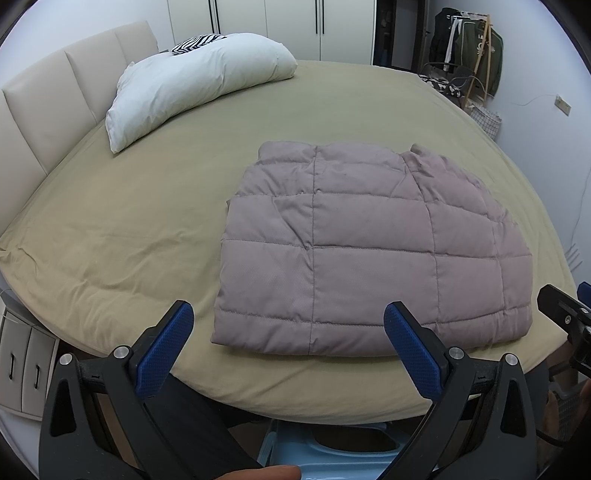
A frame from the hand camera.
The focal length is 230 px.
olive bed sheet (x, y) = column 146, row 222
closer one (point column 224, row 289, point column 231, row 190) = Point column 224, row 289
foreground pick, point column 429, row 131 vs point column 448, row 284 = Point column 448, row 284
